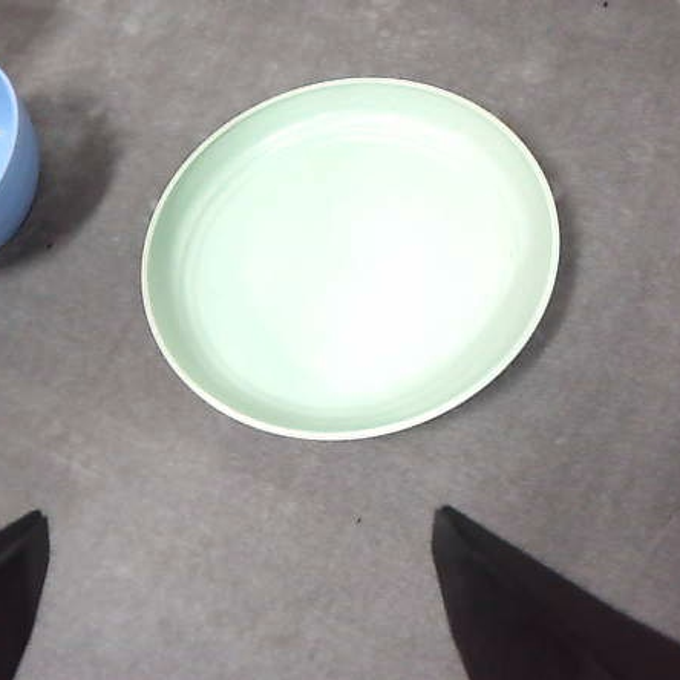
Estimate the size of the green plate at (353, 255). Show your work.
Actual span ≈ 20.0 cm
Edge pixels: (143, 259), (558, 259)
Span in pixels = 558 - 143 = 415 px
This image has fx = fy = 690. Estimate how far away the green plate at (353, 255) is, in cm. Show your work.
Distance from the camera = focal length · actual span / span in pixels = 690 · 20.0 / 415 = 33.3 cm
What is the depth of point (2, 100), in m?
0.414
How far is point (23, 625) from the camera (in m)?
0.111
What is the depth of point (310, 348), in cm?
34.0
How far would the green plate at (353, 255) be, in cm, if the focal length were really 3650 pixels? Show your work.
Distance from the camera = focal length · actual span / span in pixels = 3650 · 20.0 / 415 = 175.9 cm
